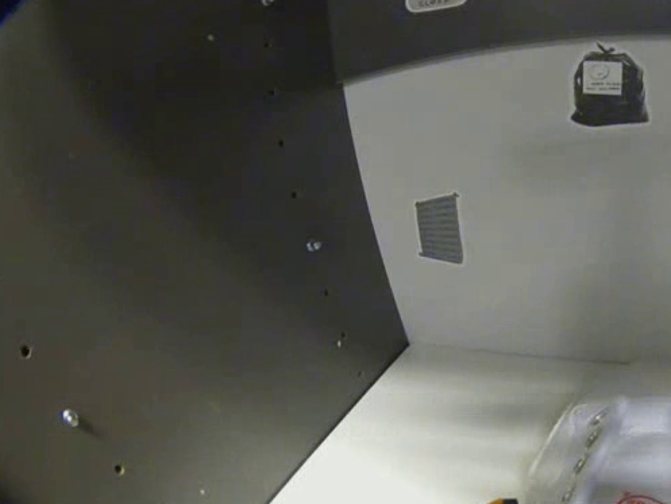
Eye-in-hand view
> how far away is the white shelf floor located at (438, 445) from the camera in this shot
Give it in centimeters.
20.7 cm.
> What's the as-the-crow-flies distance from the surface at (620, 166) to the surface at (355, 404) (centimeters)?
21.5 cm.
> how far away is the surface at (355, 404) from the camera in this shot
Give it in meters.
0.258 m.
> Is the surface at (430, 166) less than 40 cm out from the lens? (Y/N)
Y.
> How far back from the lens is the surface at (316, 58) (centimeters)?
22.7 cm.
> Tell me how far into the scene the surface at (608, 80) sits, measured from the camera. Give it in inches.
5.7 in.
